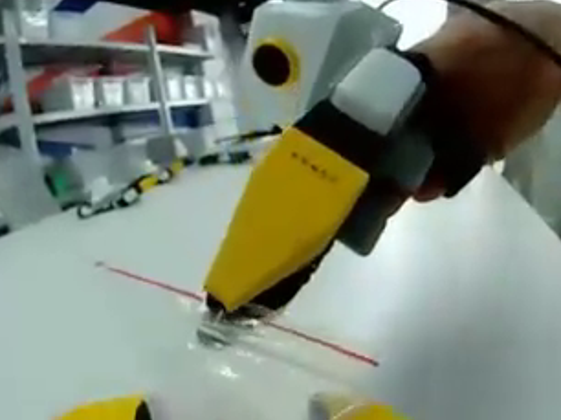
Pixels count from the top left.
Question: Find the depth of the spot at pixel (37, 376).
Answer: Around 23.0 cm.

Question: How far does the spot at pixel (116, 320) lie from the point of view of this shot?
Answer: I'd estimate 31.7 cm.

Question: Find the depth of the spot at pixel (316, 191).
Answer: Depth: 10.0 cm.

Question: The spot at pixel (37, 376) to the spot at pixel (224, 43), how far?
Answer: Close to 499.3 cm.

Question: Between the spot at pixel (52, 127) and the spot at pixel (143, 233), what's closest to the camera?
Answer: The closer one is the spot at pixel (143, 233).

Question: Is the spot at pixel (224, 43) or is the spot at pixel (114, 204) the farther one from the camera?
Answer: The spot at pixel (224, 43) lies farther out.

